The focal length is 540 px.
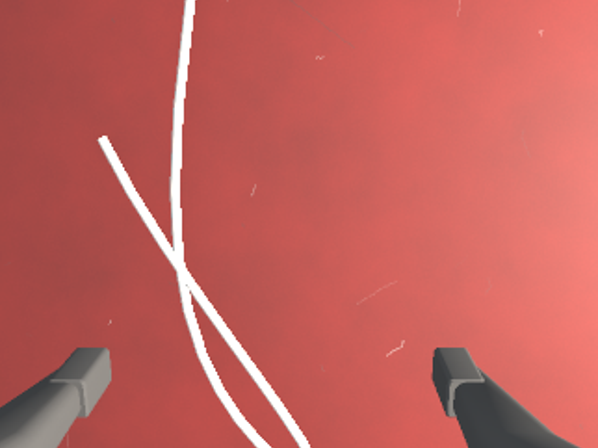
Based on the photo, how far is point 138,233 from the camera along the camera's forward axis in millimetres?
223

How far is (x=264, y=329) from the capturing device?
22.1 centimetres

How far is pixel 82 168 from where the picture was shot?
0.22 m

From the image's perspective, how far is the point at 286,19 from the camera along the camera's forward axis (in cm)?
20.9

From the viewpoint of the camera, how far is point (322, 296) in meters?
0.22

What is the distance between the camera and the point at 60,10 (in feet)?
0.72

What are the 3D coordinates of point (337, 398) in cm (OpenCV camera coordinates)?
(1.5, 7.0, 22.0)

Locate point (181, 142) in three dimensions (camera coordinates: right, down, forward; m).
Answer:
(-0.047, -0.032, 0.215)

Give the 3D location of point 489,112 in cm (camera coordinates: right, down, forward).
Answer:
(7.3, -4.3, 20.4)

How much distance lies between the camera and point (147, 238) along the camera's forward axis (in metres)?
0.22

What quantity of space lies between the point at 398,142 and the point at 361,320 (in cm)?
7.2

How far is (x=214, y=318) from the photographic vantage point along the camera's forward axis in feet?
0.72

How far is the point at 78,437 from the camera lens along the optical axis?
0.23 meters
